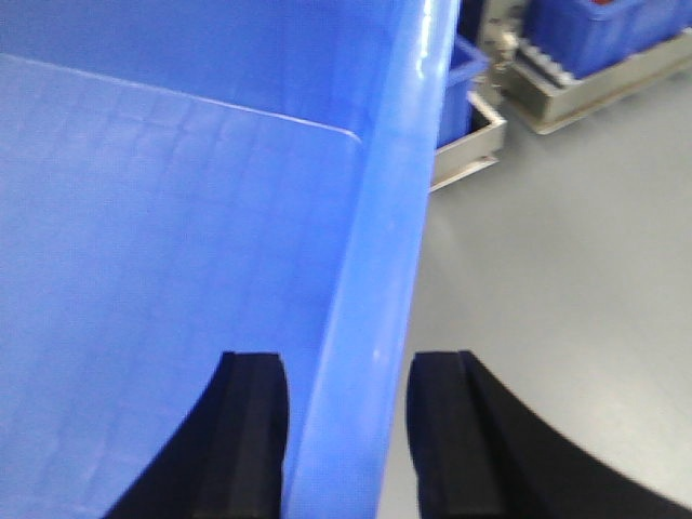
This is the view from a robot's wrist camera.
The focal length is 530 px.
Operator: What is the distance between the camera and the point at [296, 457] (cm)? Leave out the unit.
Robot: 14.2
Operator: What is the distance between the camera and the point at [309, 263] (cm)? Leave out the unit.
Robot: 30.3
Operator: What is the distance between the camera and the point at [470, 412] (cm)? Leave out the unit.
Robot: 9.1
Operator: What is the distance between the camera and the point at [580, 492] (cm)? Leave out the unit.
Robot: 6.6
